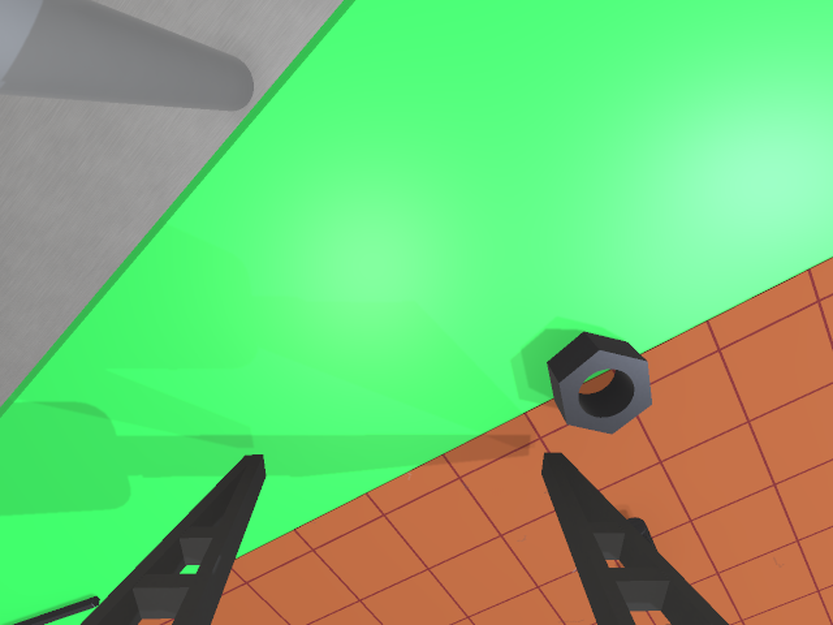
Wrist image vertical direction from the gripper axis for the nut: up
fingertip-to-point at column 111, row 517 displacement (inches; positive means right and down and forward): -3, +1, +0
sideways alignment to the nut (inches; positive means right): +2
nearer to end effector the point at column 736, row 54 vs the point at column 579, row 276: point at column 579, row 276
